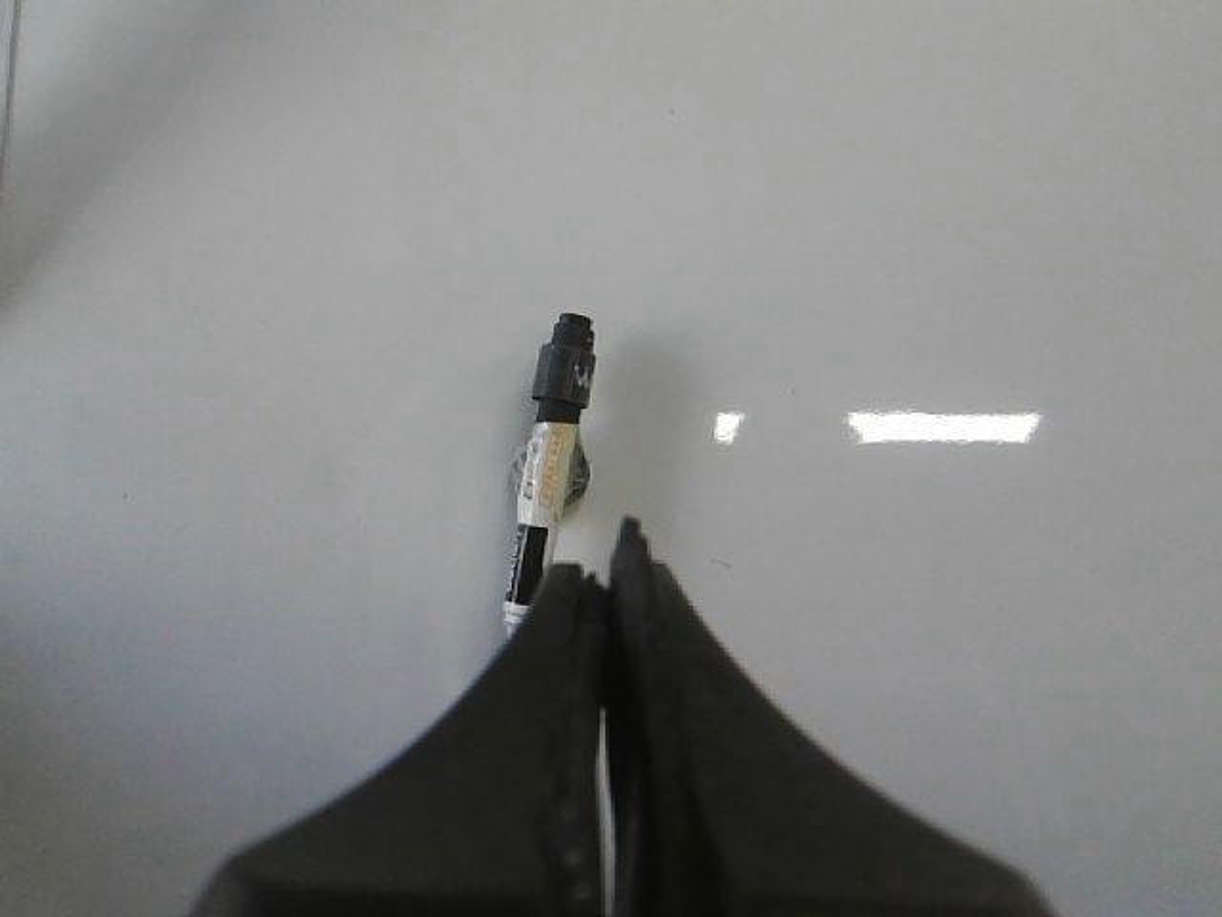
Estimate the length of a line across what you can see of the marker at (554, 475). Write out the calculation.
True span ≈ 1.9 cm
Endpoints: (522, 470), (573, 478)
Apparent span = √((573 − 522)² + (478 − 470)²) = 52 px
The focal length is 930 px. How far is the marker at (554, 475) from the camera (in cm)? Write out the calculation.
Distance = focal length × true span / apparent span = 930 × 1.9 / 52 = 34.0 cm
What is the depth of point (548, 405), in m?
0.342
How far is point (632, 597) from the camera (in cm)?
10.9
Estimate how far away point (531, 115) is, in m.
0.375
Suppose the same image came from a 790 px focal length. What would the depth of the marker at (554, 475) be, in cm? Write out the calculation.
Distance = focal length × true span / apparent span = 790 × 1.9 / 52 = 28.9 cm
